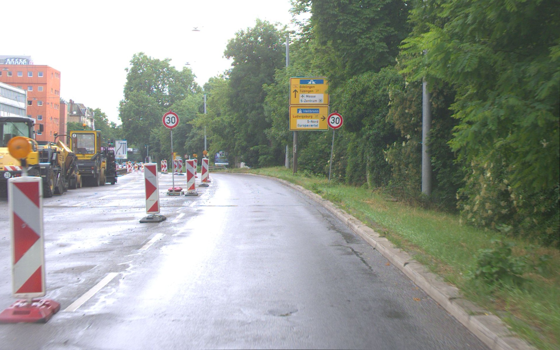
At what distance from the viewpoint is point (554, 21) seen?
1399cm

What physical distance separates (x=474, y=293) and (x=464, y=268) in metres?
1.95

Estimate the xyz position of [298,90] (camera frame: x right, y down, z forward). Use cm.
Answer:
(138, -542, 6712)

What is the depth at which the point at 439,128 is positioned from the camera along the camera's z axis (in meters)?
31.7

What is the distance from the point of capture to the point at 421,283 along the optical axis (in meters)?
11.3

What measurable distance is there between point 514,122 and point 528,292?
2.96 meters

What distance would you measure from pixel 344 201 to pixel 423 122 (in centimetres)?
763

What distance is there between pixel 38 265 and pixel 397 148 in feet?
80.7

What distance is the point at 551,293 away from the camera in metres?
9.53

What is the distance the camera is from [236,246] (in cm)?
1546

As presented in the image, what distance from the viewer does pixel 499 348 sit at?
7518 mm

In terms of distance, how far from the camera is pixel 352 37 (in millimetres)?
45833

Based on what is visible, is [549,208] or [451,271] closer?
[451,271]

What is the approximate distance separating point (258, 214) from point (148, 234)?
5.62 meters

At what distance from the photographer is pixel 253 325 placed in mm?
8621

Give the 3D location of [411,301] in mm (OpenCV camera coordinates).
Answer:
(1343, 1296, 10036)

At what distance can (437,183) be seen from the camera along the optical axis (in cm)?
3186

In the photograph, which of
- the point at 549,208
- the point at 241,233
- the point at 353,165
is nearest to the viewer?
the point at 241,233

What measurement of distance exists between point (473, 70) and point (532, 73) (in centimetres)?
69

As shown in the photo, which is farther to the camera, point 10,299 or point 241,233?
point 241,233

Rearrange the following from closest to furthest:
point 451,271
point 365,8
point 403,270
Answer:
point 451,271, point 403,270, point 365,8

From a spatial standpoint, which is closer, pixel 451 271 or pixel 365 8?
pixel 451 271

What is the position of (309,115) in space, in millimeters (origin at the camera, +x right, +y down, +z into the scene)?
(1803, -3199, 56961)
